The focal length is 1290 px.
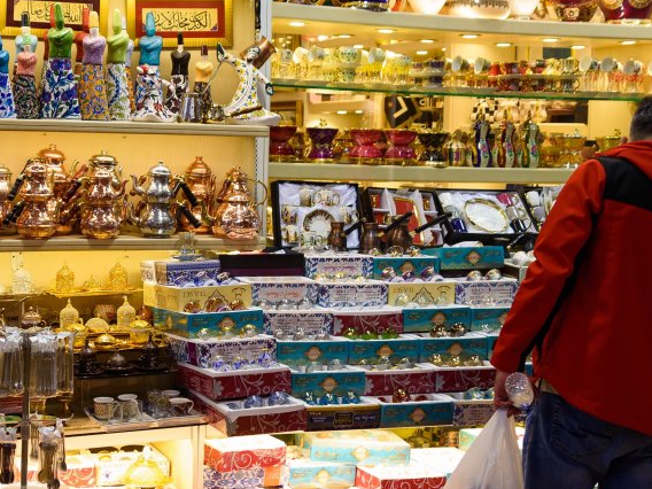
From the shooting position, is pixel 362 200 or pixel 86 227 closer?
pixel 86 227

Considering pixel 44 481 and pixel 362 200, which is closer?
pixel 44 481

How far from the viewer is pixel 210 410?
13.6 feet

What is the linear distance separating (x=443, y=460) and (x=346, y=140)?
1672 millimetres

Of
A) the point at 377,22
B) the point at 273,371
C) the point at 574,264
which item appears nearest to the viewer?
the point at 574,264

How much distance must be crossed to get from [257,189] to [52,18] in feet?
3.35

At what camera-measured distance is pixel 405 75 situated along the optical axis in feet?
19.1

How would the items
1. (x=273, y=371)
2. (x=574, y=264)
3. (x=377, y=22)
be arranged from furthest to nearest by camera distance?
1. (x=377, y=22)
2. (x=273, y=371)
3. (x=574, y=264)

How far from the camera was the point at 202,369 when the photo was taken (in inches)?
165

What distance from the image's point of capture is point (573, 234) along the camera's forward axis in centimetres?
346

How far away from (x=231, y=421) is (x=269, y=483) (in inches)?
13.3

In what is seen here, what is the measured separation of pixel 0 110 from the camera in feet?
14.3

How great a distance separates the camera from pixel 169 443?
445 cm

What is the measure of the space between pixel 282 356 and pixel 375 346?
33 cm

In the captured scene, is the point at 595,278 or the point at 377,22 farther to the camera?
the point at 377,22

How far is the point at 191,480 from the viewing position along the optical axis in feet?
13.8

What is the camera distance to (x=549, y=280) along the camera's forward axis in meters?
3.47

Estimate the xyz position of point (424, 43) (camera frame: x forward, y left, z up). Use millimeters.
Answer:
(6188, -455, 953)

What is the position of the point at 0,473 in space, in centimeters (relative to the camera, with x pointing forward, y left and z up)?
(359, 92, -65)

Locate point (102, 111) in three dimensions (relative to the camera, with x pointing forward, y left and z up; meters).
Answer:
(4.57, 0.80, 0.48)

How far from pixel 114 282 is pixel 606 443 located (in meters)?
1.99

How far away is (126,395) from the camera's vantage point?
4197 millimetres

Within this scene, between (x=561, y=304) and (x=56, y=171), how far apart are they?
188 cm
